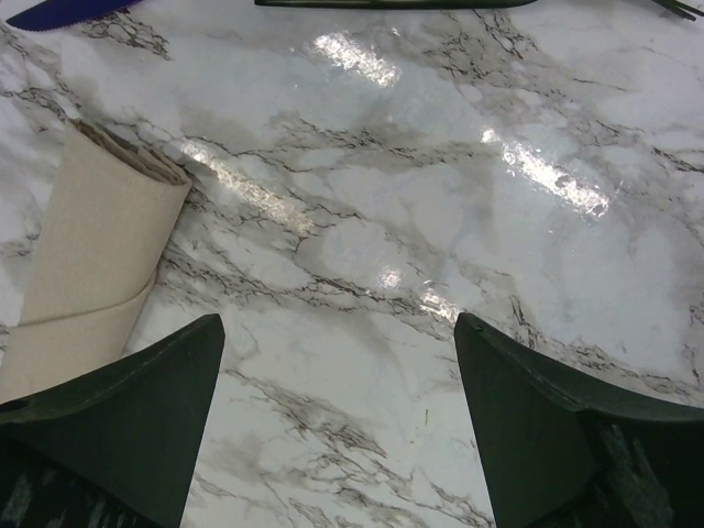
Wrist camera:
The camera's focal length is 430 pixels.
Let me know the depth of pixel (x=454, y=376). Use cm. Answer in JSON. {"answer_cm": 29}
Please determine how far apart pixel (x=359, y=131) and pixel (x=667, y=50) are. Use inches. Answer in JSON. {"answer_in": 6}
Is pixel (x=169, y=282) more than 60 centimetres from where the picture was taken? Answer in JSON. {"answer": false}
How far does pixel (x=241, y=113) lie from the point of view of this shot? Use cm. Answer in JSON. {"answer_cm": 26}
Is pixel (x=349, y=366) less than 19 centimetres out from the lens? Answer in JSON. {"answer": false}
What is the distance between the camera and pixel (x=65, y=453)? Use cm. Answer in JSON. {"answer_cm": 7}
